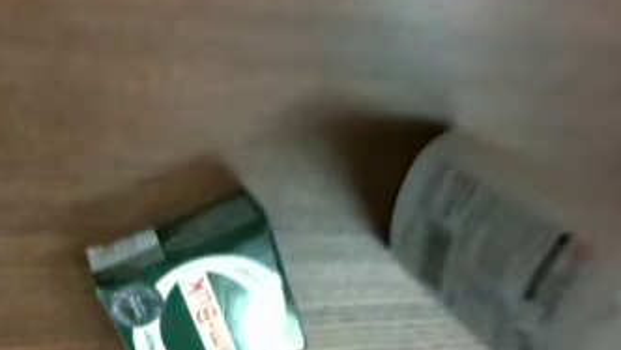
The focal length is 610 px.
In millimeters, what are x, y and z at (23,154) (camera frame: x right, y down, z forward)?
(-92, -7, 182)

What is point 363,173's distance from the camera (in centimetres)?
24.4

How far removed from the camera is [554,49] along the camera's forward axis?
0.847 feet

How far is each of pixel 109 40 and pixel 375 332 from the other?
0.178 metres

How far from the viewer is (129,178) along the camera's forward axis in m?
0.202

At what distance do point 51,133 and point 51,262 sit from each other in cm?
4.8

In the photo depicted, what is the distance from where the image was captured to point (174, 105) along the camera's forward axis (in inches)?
7.83

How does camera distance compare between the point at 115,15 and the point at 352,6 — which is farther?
the point at 352,6

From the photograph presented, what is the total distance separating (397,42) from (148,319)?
0.130 meters

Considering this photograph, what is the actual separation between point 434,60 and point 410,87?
1.3 centimetres

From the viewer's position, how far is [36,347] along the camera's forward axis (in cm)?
21.2

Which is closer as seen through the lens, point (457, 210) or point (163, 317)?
point (163, 317)

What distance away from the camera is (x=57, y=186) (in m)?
0.191

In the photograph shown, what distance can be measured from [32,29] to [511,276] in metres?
0.163

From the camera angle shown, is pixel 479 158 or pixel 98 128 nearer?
pixel 98 128

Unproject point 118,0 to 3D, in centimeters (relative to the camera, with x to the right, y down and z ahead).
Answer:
(-5.8, -5.3, 17.8)

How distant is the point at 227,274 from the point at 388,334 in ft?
0.373

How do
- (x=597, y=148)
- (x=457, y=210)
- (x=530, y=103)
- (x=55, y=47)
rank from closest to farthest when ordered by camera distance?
(x=55, y=47) → (x=457, y=210) → (x=530, y=103) → (x=597, y=148)

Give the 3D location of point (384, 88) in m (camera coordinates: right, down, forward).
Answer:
(0.025, -0.031, 0.232)

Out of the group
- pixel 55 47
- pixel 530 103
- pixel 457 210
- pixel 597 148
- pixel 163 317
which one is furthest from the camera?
pixel 597 148

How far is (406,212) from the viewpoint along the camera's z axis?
245mm

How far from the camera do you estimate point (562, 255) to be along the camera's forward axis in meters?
0.186

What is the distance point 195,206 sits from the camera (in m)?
0.217
